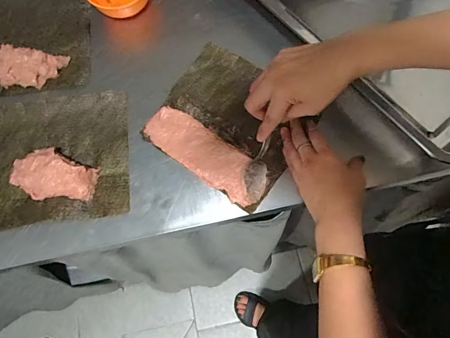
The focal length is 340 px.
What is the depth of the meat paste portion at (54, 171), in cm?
46.0
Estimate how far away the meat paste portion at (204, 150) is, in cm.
46.7
